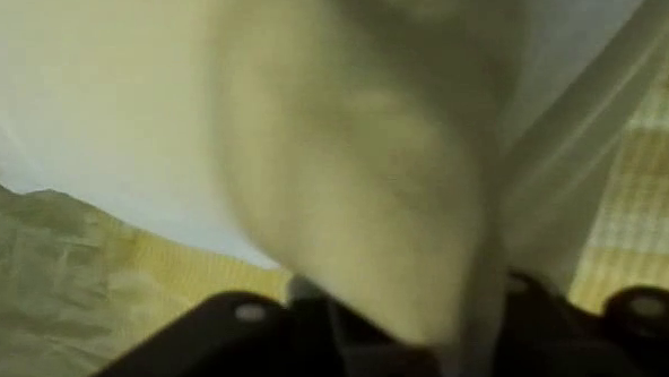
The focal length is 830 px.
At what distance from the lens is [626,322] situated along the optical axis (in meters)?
0.126

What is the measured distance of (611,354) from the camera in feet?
0.353

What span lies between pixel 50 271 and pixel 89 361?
0.366ft

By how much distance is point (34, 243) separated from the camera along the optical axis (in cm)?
93.1

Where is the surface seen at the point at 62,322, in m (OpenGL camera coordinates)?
(-0.313, -0.154, -0.935)

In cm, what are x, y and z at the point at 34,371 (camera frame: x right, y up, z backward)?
(-38.2, -23.3, -103.1)

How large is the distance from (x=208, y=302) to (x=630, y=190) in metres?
0.385

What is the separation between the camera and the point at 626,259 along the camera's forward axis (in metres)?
0.477

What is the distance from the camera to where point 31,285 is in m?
0.966

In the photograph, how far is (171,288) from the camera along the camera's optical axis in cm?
75.8

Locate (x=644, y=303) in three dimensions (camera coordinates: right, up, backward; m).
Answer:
(0.046, -0.017, -0.131)

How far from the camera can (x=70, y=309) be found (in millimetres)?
913

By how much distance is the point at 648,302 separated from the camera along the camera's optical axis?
5.08 inches

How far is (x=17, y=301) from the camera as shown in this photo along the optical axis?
1011mm
